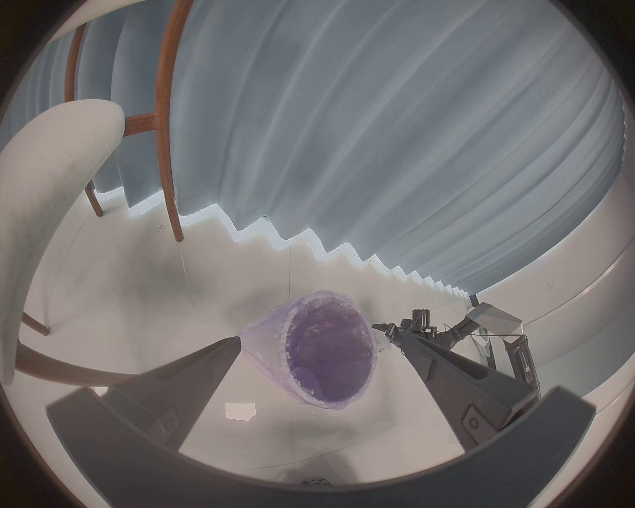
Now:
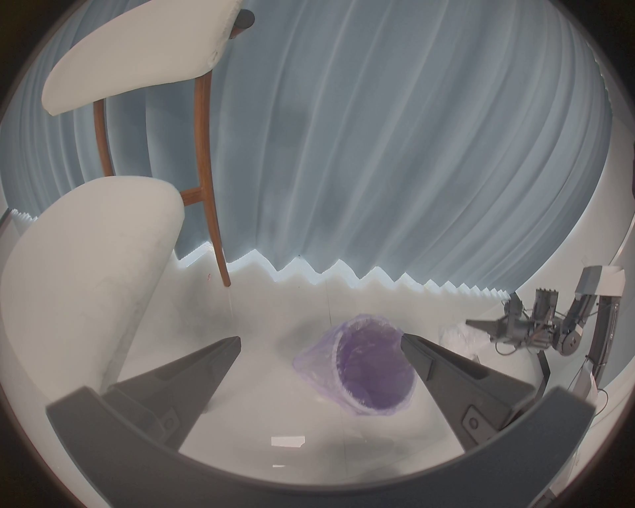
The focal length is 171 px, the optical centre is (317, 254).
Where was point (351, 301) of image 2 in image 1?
[314, 274]
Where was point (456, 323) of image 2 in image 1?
hidden
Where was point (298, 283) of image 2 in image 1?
[259, 246]
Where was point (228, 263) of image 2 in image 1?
[183, 215]
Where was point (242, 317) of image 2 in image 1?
[191, 278]
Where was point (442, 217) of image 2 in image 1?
[426, 203]
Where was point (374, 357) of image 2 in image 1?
[331, 339]
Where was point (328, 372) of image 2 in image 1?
[275, 354]
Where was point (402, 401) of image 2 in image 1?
[356, 393]
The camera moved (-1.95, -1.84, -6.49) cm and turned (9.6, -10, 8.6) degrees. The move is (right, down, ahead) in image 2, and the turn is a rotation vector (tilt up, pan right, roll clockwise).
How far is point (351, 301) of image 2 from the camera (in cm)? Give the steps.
In image 1: (314, 274)
Lens distortion: small
Without the rotation = (314, 274) rotated by (-9.6, 10, -8.6) degrees = (350, 302)
Parallax in x = 350 - 351 = -1 px, too small to triangulate
Estimated depth ≈ 71.4 cm
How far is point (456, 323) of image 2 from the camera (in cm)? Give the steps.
In image 1: hidden, so can't triangulate
Estimated depth ≈ 78.4 cm
